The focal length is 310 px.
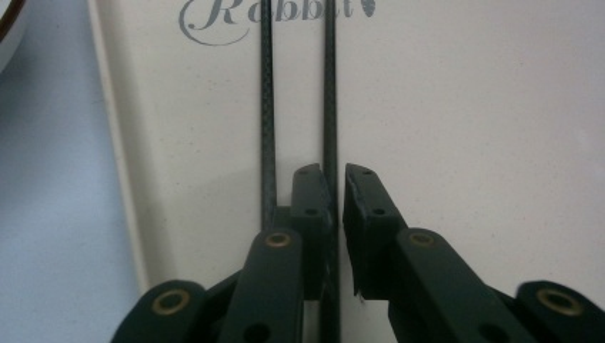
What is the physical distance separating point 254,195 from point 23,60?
9.4 cm

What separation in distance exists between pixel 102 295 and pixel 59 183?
0.125ft

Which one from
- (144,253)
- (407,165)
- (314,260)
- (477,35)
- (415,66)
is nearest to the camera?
(314,260)

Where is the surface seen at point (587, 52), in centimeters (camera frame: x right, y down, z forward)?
(18.4, -7.7, 19.9)

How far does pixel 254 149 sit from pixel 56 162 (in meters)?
0.065

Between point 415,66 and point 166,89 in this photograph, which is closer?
point 166,89

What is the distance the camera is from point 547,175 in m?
0.152

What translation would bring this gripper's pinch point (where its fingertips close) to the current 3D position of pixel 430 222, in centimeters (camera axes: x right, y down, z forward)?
(4.2, 1.3, 1.2)

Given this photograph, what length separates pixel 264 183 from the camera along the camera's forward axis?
113 millimetres

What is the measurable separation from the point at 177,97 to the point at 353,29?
0.091 meters

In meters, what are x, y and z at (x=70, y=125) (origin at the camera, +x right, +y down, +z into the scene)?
(-0.079, -0.016, 0.105)

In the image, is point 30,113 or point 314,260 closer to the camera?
point 314,260

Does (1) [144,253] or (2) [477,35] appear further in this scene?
(2) [477,35]

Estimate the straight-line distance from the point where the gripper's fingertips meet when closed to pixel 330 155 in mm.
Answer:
17

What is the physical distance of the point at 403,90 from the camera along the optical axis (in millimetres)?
147

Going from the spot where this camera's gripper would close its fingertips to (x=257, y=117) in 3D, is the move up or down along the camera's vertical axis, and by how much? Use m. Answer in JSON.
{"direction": "up", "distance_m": 0.029}

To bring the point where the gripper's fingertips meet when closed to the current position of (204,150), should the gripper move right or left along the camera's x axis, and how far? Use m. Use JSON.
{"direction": "left", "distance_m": 0.045}

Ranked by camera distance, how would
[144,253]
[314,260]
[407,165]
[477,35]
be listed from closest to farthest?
1. [314,260]
2. [144,253]
3. [407,165]
4. [477,35]

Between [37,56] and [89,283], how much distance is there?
0.083 metres

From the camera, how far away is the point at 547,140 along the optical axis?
0.160m

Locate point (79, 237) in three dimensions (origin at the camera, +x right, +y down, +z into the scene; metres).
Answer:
(-0.068, 0.020, 0.094)

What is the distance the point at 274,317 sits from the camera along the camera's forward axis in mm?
50

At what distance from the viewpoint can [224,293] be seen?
0.208 feet

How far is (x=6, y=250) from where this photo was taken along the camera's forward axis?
0.088 meters

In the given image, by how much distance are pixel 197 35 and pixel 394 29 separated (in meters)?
0.098

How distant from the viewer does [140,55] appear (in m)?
0.119

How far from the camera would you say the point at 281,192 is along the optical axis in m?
0.114
